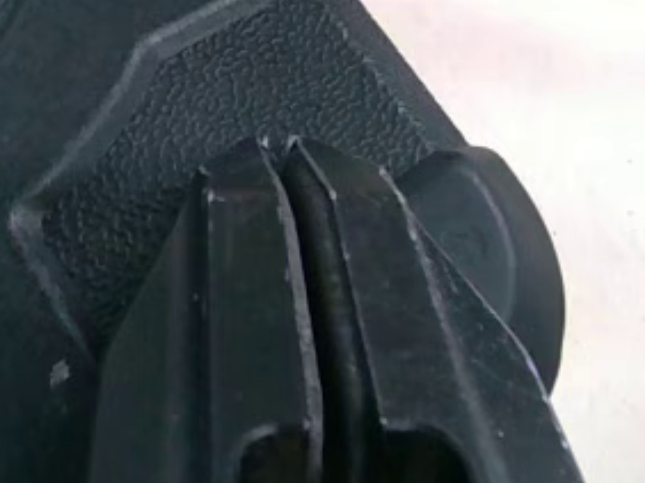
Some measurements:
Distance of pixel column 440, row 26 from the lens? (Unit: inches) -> 7.2 inches
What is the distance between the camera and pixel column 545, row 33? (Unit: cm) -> 18.7 centimetres
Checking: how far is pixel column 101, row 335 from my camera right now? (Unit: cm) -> 9.1 centimetres
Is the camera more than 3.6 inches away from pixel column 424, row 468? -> no
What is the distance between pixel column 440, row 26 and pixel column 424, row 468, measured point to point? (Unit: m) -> 0.134 metres
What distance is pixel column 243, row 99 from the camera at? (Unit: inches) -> 4.2 inches
